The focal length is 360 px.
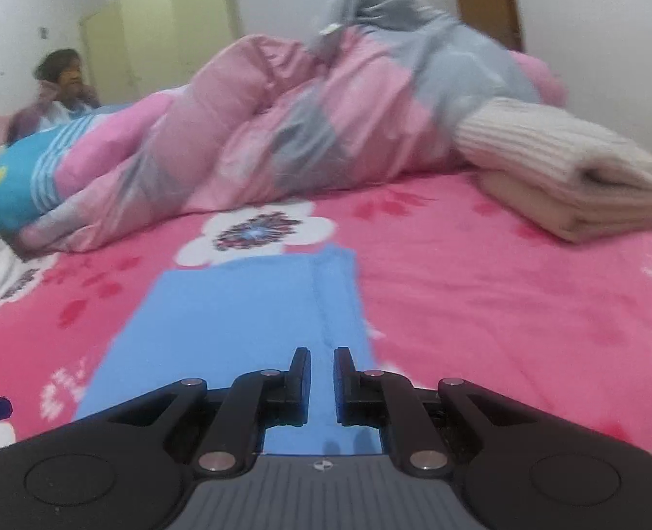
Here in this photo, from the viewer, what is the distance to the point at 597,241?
0.263m

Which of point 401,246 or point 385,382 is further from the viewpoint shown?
point 401,246

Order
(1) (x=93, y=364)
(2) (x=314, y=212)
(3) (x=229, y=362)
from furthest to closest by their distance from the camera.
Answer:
(2) (x=314, y=212) > (1) (x=93, y=364) > (3) (x=229, y=362)

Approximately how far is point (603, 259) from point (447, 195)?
21.2cm

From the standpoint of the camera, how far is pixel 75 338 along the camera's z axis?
301 mm

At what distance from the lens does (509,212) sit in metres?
0.351

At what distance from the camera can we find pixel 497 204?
0.372m

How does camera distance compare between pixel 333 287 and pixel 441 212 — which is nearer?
pixel 333 287

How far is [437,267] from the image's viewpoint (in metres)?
0.285

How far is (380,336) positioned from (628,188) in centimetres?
29.8

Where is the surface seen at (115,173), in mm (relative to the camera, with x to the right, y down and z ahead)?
(-389, -171, 579)

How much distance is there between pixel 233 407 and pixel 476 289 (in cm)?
21.8

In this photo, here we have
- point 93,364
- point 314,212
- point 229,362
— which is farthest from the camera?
point 314,212

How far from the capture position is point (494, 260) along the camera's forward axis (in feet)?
0.907

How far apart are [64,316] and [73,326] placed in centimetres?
4.5

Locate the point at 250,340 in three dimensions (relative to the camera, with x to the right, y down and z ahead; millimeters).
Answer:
(-47, 47, 221)

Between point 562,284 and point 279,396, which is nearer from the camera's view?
point 279,396

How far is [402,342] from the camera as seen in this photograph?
219 millimetres

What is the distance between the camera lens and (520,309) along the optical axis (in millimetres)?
219

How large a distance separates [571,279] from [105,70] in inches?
99.87

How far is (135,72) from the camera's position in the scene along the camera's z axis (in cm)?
179.9

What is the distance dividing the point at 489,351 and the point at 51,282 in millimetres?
592

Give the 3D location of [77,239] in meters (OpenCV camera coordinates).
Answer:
(-0.461, -0.051, 0.561)
